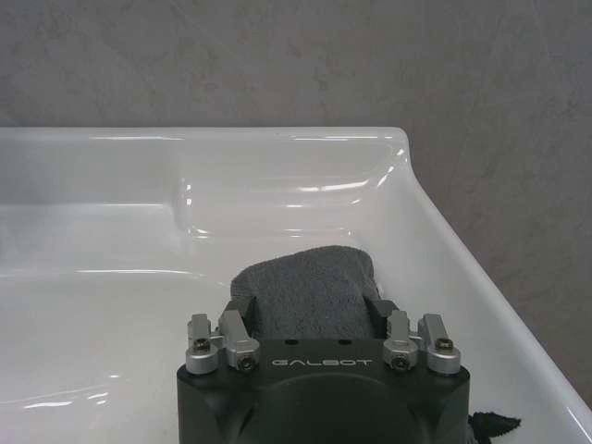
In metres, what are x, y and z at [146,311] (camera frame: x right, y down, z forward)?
(-0.115, 0.069, 0.287)

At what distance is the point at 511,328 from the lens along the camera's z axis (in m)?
0.19

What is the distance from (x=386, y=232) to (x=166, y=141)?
214 mm

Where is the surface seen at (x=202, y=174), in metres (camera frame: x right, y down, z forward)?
(-0.084, -0.047, 0.338)

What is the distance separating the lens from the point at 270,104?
1.133 feet

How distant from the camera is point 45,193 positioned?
1.117ft

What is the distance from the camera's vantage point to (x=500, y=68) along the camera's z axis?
0.35 meters

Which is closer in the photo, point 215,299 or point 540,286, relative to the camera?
point 215,299

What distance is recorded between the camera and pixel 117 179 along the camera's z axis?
0.34 metres

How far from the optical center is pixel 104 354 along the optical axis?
0.963 feet

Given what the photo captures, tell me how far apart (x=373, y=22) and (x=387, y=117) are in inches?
3.48

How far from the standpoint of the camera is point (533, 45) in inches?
13.32

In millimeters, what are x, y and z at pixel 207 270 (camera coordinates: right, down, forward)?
(-68, 37, 295)

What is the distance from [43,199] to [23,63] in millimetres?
120

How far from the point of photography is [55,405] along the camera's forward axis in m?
0.28

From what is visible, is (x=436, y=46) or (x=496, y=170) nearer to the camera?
(x=436, y=46)

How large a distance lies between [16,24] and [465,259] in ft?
1.27

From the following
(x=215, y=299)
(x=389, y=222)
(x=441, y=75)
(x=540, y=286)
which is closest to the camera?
(x=215, y=299)

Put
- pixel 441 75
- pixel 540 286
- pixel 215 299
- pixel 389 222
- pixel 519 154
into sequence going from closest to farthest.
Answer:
pixel 215 299
pixel 389 222
pixel 441 75
pixel 519 154
pixel 540 286

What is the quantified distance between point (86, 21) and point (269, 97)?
0.16 meters

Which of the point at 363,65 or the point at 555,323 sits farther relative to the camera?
the point at 555,323

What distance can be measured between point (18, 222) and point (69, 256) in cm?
7.6

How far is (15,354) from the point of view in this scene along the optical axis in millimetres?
297
